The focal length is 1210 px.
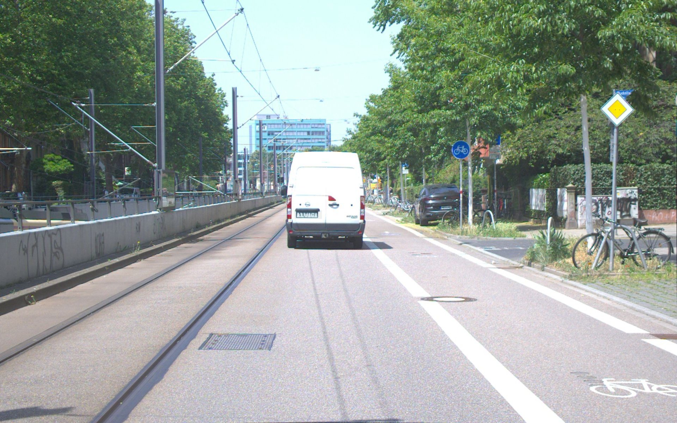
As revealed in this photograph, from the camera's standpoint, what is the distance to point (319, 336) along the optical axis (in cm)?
1258

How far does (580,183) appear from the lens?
3990cm

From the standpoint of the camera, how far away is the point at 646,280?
1938 cm

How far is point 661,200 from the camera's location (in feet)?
131

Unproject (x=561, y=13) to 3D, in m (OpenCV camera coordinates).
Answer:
(4.00, -3.41, 21.42)

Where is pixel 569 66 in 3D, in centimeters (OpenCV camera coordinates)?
(420, -252, 2178)

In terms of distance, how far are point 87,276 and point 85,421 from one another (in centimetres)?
1162

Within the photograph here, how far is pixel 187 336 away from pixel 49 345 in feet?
4.78

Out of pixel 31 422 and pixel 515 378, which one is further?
pixel 515 378

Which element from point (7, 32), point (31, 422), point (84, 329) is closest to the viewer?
point (31, 422)

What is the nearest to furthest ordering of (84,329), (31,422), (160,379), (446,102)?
(31,422), (160,379), (84,329), (446,102)

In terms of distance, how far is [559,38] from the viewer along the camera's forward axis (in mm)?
22320

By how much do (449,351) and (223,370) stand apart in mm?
2476

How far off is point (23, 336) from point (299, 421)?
18.2 feet

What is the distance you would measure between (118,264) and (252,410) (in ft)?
47.6

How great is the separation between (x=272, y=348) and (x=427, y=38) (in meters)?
38.4

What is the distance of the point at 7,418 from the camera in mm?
8027

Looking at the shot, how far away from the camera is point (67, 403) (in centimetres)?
867

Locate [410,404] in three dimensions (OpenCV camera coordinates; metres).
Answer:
(0.53, 1.40, 8.64)

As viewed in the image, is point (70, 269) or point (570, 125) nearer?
point (70, 269)

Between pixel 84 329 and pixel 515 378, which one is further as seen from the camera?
pixel 84 329

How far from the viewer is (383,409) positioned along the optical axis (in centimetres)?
846

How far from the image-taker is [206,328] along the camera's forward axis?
520 inches
